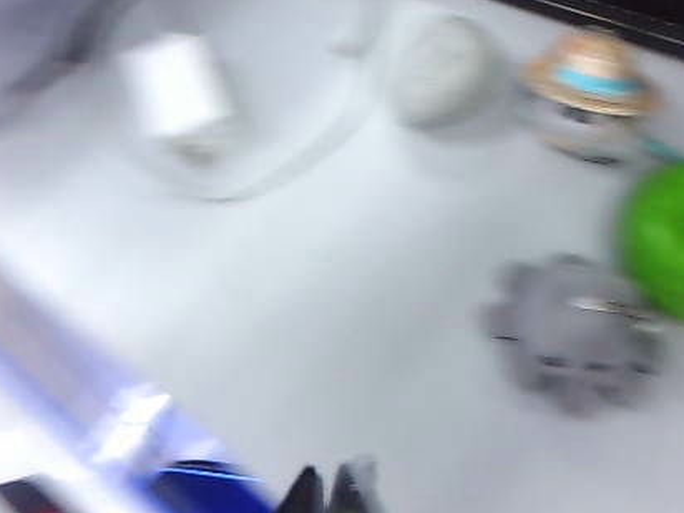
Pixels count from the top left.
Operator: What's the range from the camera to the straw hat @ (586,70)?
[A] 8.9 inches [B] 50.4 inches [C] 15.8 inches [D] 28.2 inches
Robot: [C] 15.8 inches
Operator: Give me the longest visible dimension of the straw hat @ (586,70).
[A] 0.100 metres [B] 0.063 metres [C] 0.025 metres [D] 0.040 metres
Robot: [B] 0.063 metres
